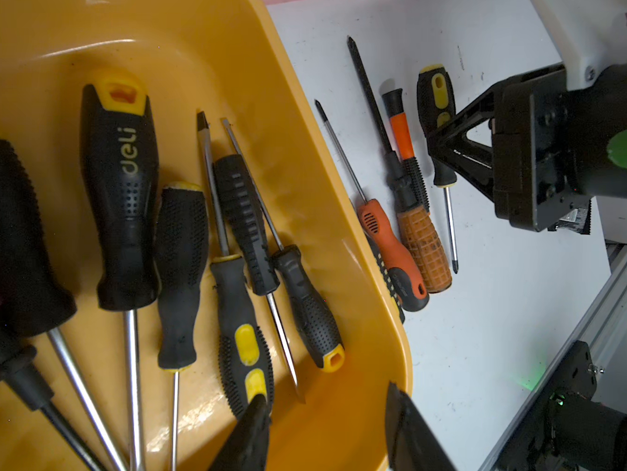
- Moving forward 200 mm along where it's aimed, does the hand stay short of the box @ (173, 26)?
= no
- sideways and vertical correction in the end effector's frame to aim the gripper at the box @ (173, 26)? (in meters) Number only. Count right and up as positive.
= [-0.073, 0.101]
